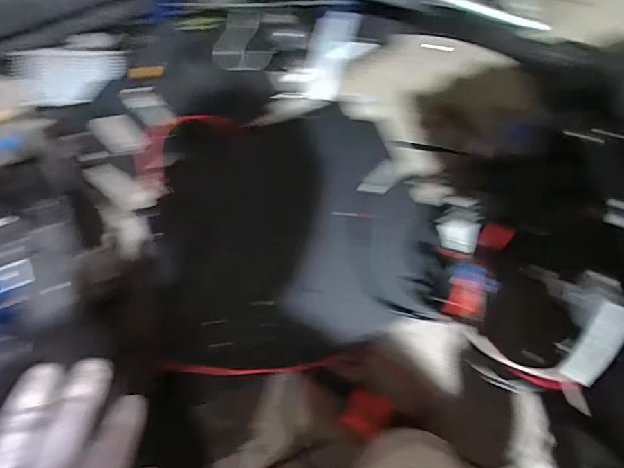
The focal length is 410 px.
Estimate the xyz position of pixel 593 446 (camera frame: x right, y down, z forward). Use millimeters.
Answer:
(315, 238, 462)

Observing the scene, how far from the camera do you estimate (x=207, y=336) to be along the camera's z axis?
516 mm

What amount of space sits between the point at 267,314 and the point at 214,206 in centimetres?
15.7

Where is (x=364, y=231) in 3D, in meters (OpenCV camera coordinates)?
(0.064, -0.003, 0.496)

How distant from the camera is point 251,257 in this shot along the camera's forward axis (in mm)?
543

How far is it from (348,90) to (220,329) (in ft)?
1.328

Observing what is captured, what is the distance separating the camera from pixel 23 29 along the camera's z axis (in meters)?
0.596

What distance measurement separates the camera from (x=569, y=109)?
1.219 feet

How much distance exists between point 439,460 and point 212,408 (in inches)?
11.20

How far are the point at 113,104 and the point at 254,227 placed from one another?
0.950ft

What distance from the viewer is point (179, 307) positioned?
51.1 cm

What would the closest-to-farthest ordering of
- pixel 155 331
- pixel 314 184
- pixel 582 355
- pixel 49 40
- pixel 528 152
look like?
pixel 582 355, pixel 528 152, pixel 155 331, pixel 314 184, pixel 49 40

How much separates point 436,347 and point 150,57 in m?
0.608

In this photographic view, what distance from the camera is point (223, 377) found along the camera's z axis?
0.519 metres

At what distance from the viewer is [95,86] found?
591 mm

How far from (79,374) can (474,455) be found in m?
0.492

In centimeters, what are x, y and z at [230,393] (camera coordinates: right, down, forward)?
(-10.4, 20.4, 52.7)

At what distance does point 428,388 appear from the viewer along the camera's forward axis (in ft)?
1.808

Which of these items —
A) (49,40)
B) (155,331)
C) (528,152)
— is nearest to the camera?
(528,152)

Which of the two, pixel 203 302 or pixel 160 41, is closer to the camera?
pixel 203 302

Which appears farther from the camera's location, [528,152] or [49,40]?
[49,40]

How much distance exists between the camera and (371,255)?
49.0 centimetres

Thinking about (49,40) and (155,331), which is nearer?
(155,331)
